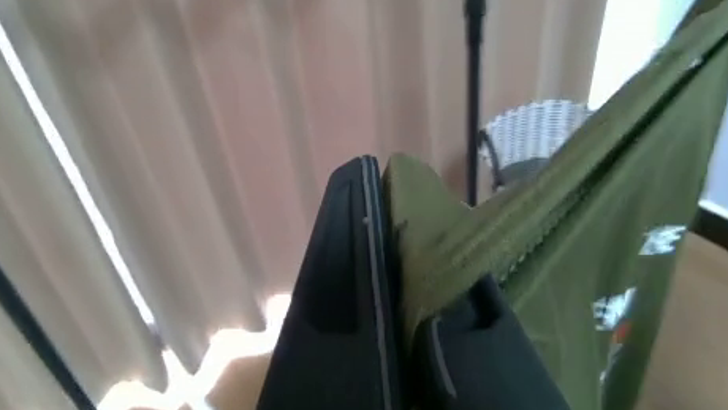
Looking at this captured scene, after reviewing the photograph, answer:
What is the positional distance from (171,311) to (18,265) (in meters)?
0.310

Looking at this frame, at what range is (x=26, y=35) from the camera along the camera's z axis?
2.280 ft

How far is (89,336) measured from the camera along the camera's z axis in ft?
3.346

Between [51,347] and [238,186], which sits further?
[238,186]

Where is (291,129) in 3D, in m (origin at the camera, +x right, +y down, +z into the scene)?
(-0.146, -0.154, 1.025)

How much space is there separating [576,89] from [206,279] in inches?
44.97

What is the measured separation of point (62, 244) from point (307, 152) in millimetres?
498

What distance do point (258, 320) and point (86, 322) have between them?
1.243 ft

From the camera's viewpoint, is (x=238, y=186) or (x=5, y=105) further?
(x=238, y=186)

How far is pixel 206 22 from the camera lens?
0.847 meters

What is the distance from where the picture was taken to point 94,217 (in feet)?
2.894

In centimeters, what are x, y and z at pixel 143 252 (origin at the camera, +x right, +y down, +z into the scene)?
(-43.0, 9.1, 97.8)

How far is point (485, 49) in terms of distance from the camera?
1.221 meters

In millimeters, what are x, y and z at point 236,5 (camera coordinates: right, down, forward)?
(-217, -339, 853)

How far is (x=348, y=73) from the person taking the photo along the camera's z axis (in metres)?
1.050

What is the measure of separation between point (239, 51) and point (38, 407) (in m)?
0.826

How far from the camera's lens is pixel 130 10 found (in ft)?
2.508

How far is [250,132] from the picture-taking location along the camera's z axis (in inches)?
38.76

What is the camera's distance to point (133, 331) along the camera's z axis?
1.046m

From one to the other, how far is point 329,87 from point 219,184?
29.7 cm

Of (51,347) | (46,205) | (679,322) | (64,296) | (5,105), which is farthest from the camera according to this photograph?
(679,322)

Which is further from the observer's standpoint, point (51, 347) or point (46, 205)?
point (46, 205)

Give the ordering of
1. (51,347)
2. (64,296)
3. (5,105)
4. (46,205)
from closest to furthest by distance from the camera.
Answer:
(51,347), (5,105), (46,205), (64,296)
